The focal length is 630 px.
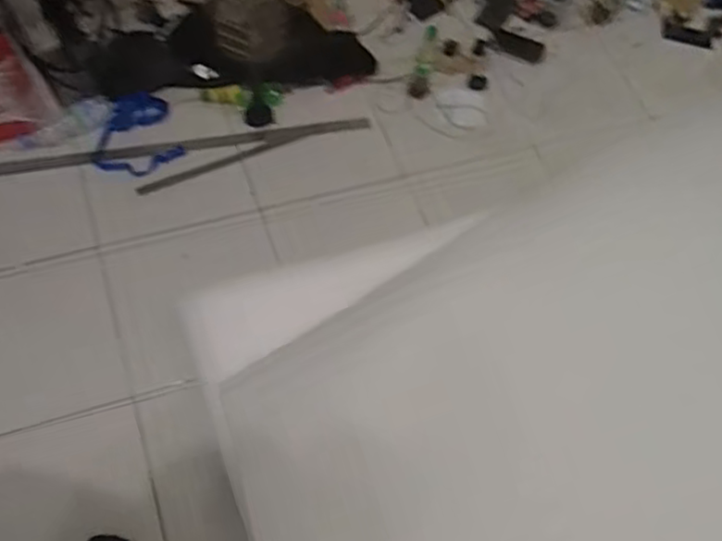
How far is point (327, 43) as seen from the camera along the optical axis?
1890 millimetres

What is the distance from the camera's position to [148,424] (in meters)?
1.328

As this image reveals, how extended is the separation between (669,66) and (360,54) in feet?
3.241

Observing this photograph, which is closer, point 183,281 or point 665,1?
point 183,281

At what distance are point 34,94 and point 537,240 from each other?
1.316 meters

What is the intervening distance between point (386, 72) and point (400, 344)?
1.116 meters

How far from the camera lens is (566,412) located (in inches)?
37.99

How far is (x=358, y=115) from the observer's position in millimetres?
1791

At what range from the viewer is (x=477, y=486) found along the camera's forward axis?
94.4 cm

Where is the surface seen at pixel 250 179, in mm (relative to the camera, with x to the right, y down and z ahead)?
(-285, -228, 1657)

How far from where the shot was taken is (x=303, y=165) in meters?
1.692

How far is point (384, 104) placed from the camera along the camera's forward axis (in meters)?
1.817

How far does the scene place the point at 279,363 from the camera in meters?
0.993

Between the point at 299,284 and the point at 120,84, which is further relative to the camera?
the point at 120,84

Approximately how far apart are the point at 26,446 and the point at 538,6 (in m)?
1.898

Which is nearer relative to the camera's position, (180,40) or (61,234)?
(61,234)

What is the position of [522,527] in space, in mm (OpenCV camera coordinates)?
(246, 391, 913)

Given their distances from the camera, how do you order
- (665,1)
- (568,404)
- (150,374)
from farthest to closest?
(665,1)
(150,374)
(568,404)

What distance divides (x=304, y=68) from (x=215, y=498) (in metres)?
1.258

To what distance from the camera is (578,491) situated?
92.0 cm

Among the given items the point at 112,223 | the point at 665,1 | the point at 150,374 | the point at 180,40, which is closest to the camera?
the point at 150,374

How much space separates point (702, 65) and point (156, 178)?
5.646 feet

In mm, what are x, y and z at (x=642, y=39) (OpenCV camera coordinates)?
(882, -713, 2049)
